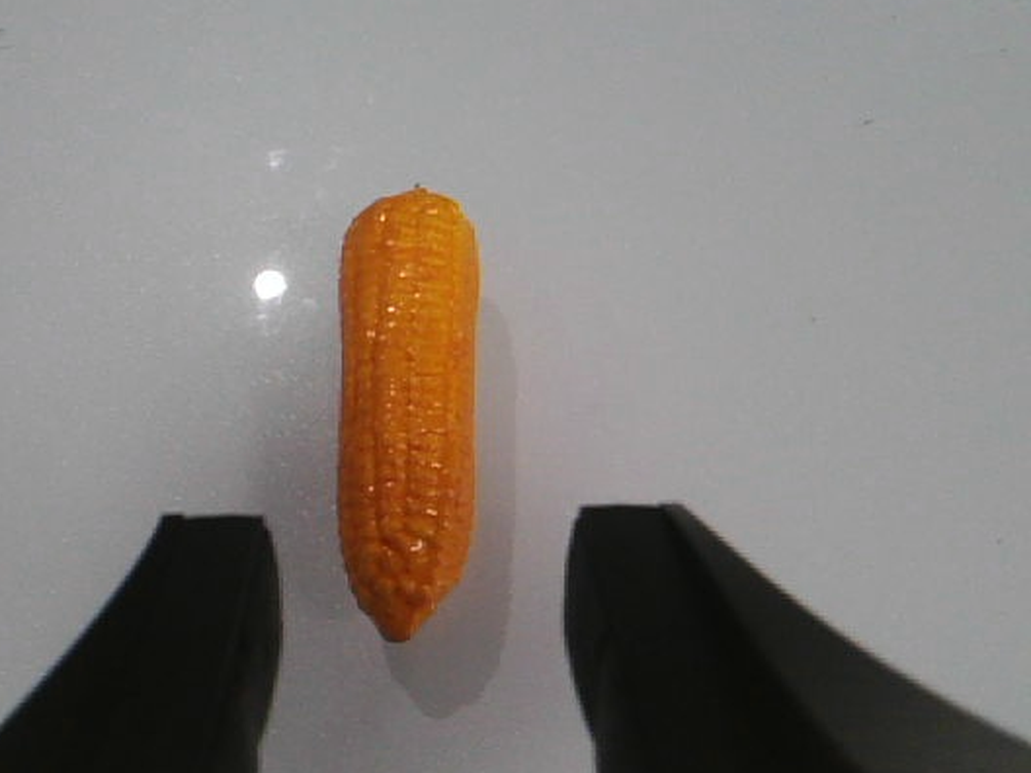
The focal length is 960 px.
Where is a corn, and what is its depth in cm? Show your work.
Position in the image: (409, 254)
Opposite edges: (405, 639), (410, 192)
Size in the image = sqrt((410 - 405)**2 + (639 - 192)**2) = 447 px
True size ~ 13.3 cm
Depth = focal length * true size / size in the image = 960 * 13.3 / 447 = 28.6 cm
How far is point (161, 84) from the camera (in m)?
0.39
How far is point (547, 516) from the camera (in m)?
0.29
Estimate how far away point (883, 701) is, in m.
0.08
